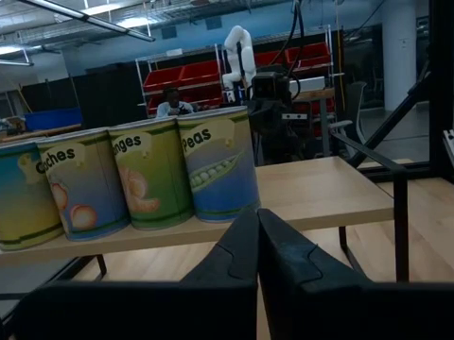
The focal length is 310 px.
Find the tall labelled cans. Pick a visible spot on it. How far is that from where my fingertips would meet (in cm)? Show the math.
Where the fingertips would meet: pixel (262, 226), depth ≈ 11.0 cm
Tall labelled cans: pixel (147, 172), depth ≈ 27.3 cm
Forward = object depth − fingertip depth = 27.3 − 11.0 = 16.3 cm
Right of the fingertips ≈ -8.7 cm
Down from the fingertips ≈ -2.0 cm
Straight-line distance = √(forward² + right² + down²) = √(16.3² + (-8.7)² + (-2.0)²) = 18.6 cm
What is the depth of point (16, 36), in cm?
422.9
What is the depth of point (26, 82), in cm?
424.6
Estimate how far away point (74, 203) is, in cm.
27.8
